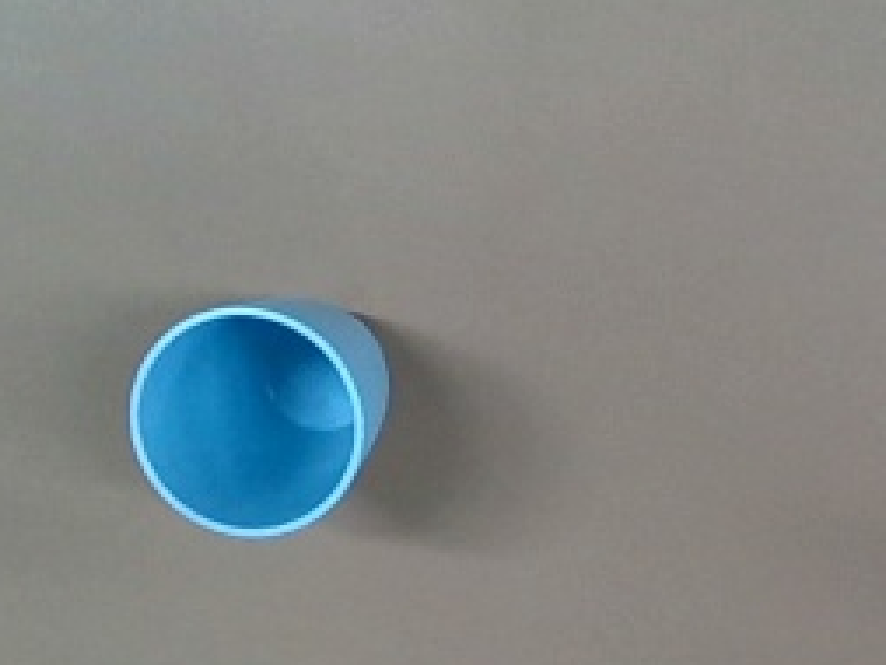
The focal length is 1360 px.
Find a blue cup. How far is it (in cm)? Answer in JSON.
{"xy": [257, 400], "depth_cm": 53.4}
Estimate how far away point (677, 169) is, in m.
0.534
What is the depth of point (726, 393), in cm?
55.4
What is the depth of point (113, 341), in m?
0.551
